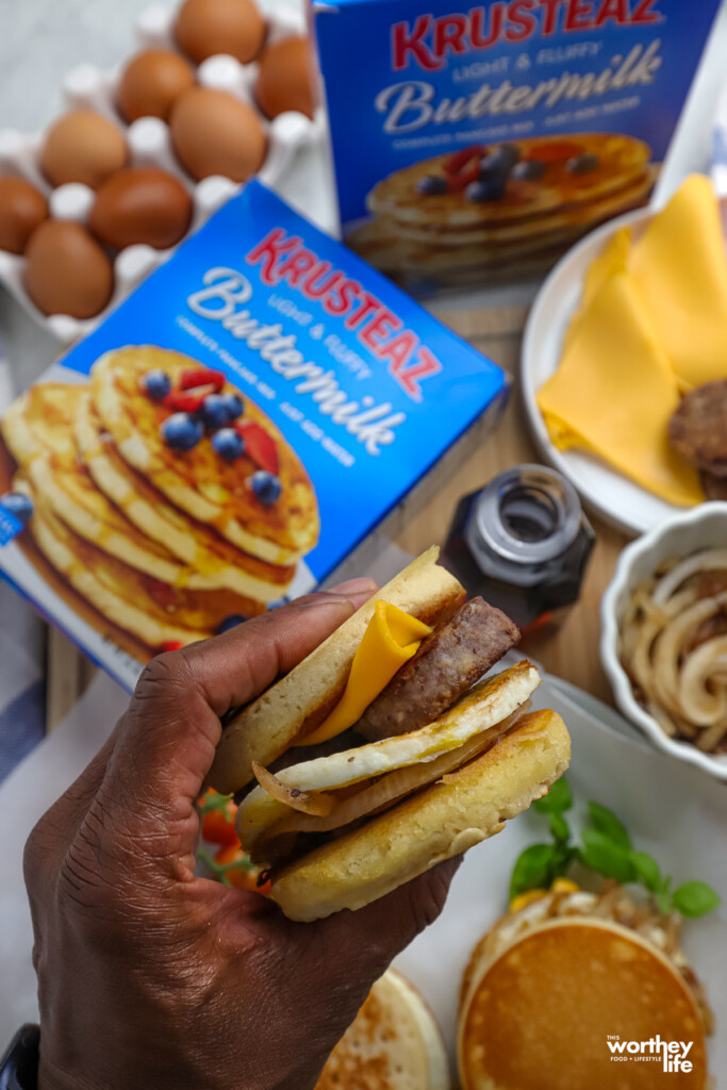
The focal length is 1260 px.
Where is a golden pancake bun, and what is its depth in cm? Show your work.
Location: (428, 824)
Edges: (284, 911), (568, 739)
Span in pixels = sqrt((568 - 284)^2 + (911 - 739)^2) = 332 px
Physical span: about 9.9 cm
Depth = focal length * physical span / span in pixels = 1260 * 9.9 / 332 = 37.6 cm
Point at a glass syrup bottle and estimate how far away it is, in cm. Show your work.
Location: (523, 544)
Edges: (509, 469), (535, 631)
Span in pixels = sqrt((535 - 509)^2 + (631 - 469)^2) = 164 px
Physical span: about 6.9 cm
Depth = focal length * physical span / span in pixels = 1260 * 6.9 / 164 = 53.0 cm
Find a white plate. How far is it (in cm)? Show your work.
Location: (547, 361)
Edges: (566, 253), (609, 521)
Span in pixels = sqrt((609 - 566)^2 + (521 - 253)^2) = 271 px
Physical span: about 13.0 cm
Depth = focal length * physical span / span in pixels = 1260 * 13.0 / 271 = 60.4 cm
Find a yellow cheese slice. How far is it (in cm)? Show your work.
Location: (618, 395)
Edges: (590, 303), (668, 501)
Span in pixels = sqrt((668 - 590)^2 + (501 - 303)^2) = 213 px
Physical span: about 10.1 cm
Depth = focal length * physical span / span in pixels = 1260 * 10.1 / 213 = 59.7 cm
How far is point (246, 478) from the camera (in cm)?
54.4
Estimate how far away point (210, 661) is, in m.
0.406
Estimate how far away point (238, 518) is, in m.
0.542
